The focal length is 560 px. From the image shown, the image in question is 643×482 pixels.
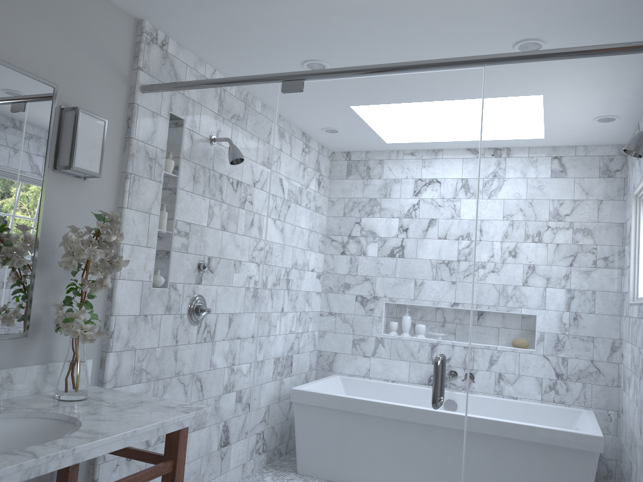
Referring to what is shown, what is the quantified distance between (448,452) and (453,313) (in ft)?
5.76

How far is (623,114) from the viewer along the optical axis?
6228 mm

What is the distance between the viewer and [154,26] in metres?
2.65

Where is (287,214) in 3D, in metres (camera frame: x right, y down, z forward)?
(-0.40, -0.31, 6.50)

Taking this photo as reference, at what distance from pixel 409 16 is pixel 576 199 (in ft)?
15.8

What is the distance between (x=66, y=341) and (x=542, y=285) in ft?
16.6

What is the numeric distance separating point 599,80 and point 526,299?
248 centimetres

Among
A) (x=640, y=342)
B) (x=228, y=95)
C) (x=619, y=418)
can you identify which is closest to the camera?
(x=640, y=342)

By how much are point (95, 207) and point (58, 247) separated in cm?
26

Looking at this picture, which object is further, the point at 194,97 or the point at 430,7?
the point at 194,97

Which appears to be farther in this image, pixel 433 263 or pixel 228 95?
pixel 228 95

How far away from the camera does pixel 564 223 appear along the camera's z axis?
6311 millimetres

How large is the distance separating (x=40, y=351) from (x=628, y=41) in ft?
9.15

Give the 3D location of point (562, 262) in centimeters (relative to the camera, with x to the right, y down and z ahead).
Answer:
(264, 24, 609)

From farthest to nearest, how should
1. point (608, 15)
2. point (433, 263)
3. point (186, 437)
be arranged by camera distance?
1. point (433, 263)
2. point (608, 15)
3. point (186, 437)

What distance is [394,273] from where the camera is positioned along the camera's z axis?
20.9 feet

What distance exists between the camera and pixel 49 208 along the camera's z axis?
86.2 inches

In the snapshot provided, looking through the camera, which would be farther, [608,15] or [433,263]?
[433,263]

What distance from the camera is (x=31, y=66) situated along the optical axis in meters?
2.09

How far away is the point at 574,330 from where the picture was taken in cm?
573

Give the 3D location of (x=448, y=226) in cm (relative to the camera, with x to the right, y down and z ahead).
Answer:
(148, -17, 653)

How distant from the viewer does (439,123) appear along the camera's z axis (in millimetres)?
7052

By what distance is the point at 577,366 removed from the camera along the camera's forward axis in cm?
557
